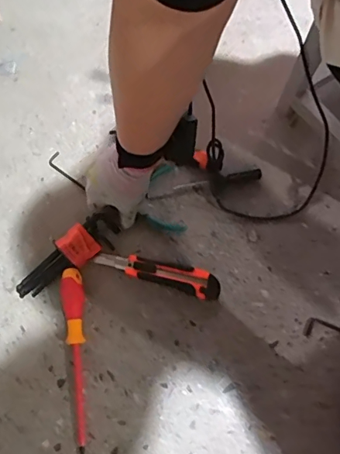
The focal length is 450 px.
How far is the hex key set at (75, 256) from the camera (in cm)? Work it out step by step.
Edge pixels: (16, 286), (121, 221)
True span across the view ≈ 18.8 cm
Span in pixels = √((121 - 16)² + (286 - 221)²) = 123 px
Distance = focal length · true span / span in pixels = 450 · 18.8 / 123 = 68.8 cm
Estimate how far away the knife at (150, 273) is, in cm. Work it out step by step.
Edge pixels: (99, 254), (220, 292)
True span across the view ≈ 19.0 cm
Span in pixels = √((220 - 99)² + (292 - 254)²) = 127 px
Distance = focal length · true span / span in pixels = 450 · 19.0 / 127 = 67.3 cm
